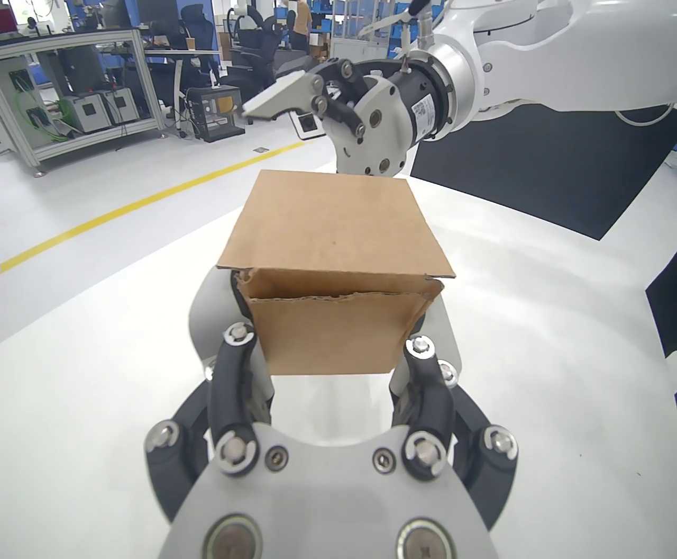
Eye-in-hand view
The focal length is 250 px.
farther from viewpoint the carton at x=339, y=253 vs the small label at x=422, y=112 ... small label
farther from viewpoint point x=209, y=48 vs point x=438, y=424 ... point x=209, y=48
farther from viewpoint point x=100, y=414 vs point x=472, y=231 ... point x=472, y=231
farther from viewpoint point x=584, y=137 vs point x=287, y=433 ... point x=584, y=137
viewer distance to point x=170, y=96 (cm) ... 236.6
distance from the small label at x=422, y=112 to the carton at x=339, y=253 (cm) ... 16.8
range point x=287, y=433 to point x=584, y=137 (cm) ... 110.5
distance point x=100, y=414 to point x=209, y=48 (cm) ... 382.8
